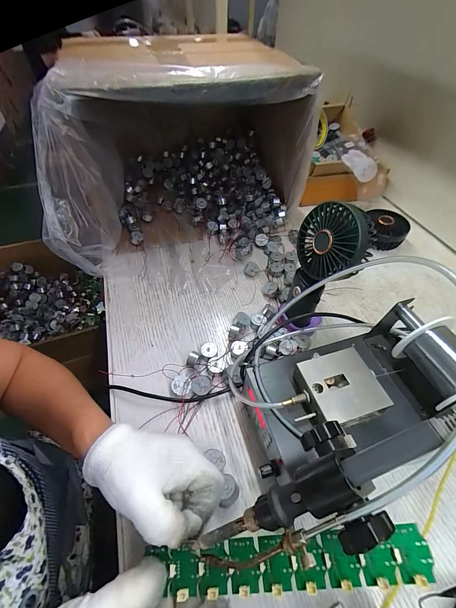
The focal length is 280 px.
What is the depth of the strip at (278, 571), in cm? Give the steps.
Edges: (168, 571), (431, 555)
Real span ≈ 18.2 cm
Apparent span = sqrt((431 - 168)^2 + (571 - 555)^2) = 263 px
Depth = focal length * real span / apparent span = 280 * 18.2 / 263 = 19.4 cm
